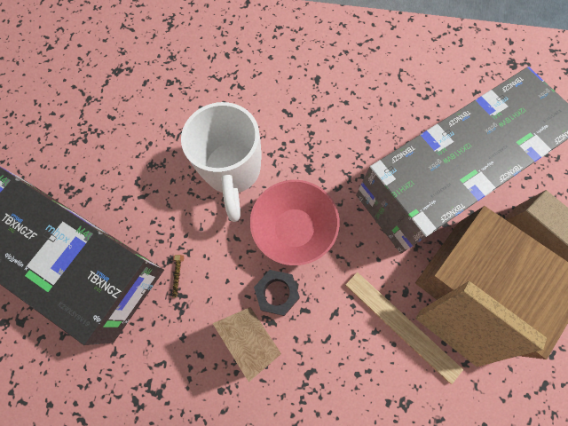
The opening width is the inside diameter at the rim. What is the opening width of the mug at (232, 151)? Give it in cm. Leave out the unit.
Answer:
7
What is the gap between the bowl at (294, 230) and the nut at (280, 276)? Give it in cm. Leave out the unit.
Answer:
1
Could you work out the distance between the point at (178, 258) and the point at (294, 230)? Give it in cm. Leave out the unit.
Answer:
12
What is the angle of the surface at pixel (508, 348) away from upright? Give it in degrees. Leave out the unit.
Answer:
19
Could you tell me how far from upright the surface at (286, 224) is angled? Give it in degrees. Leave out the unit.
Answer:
90
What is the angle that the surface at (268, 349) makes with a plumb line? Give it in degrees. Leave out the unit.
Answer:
24
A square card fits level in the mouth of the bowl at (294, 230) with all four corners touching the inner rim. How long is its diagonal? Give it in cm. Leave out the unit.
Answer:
8
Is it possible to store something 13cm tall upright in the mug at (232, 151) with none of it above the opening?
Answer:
No.
